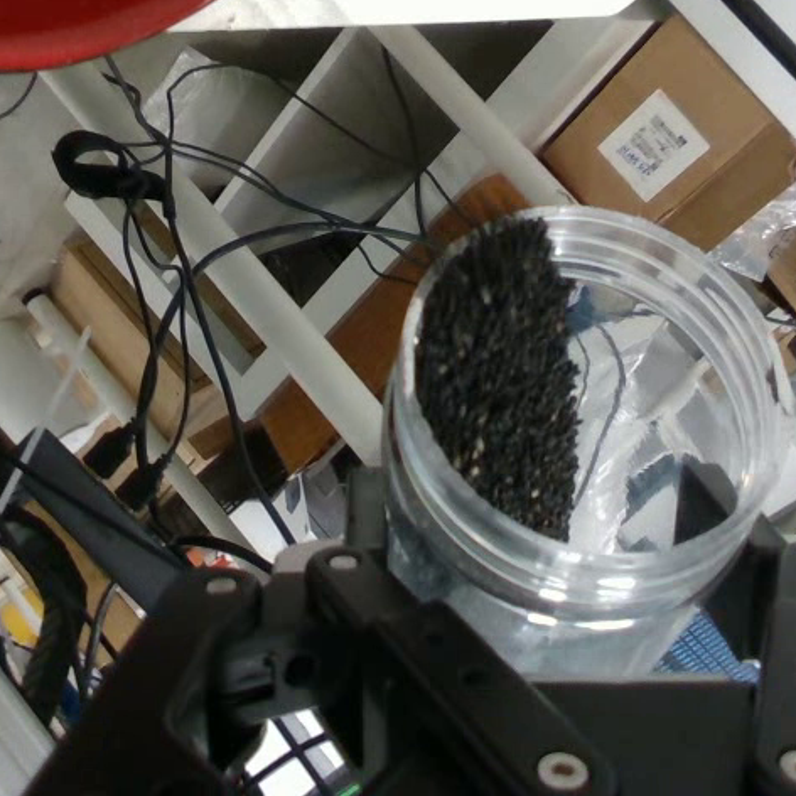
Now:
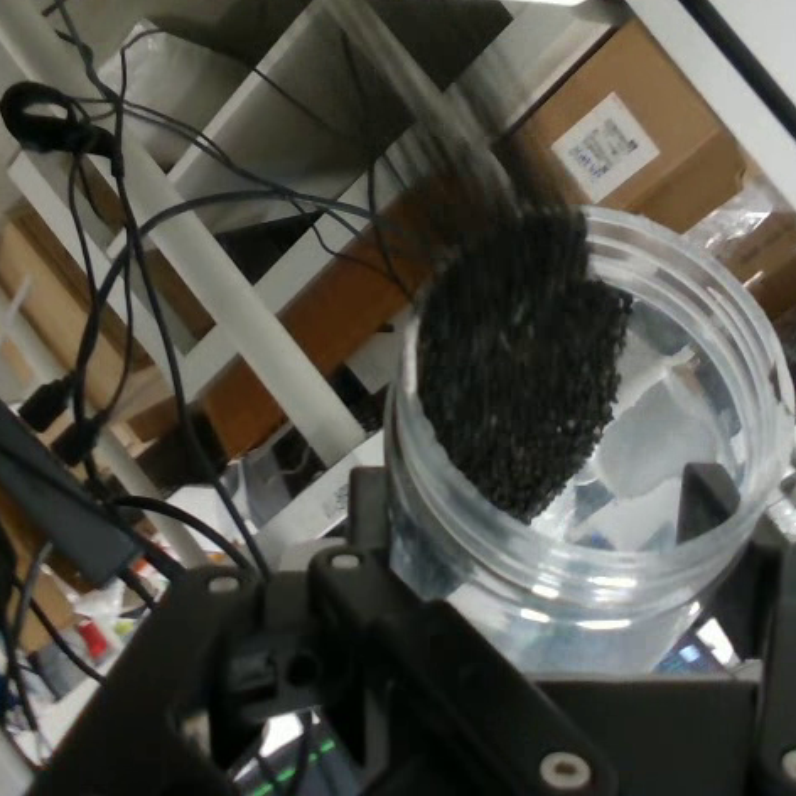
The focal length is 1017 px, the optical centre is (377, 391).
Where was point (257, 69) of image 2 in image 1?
[298, 94]
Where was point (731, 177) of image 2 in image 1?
[784, 167]
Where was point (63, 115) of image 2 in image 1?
[114, 161]
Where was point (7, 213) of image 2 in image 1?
[65, 243]
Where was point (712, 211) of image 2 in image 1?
[768, 202]
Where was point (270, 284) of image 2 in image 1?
[319, 305]
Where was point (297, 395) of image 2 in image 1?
[352, 418]
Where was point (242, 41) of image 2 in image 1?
[284, 62]
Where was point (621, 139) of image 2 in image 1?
[669, 135]
